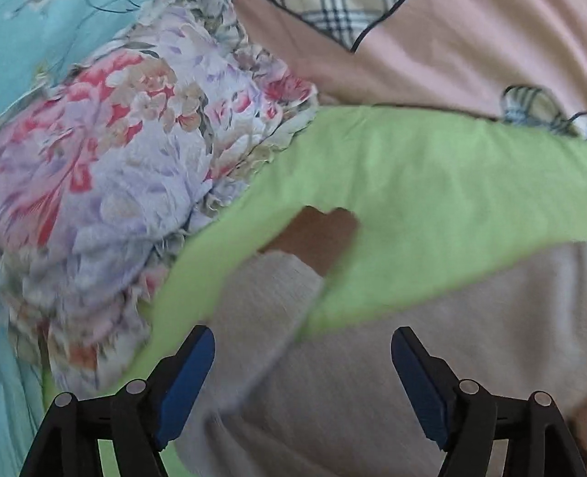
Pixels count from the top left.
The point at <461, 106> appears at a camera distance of 28.0 cm.
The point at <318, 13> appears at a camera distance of 25.6 cm.
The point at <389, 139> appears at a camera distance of 27.3 cm.
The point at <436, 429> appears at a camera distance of 5.9 cm.
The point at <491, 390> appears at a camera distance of 11.7 cm.
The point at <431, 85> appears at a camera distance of 27.6 cm.
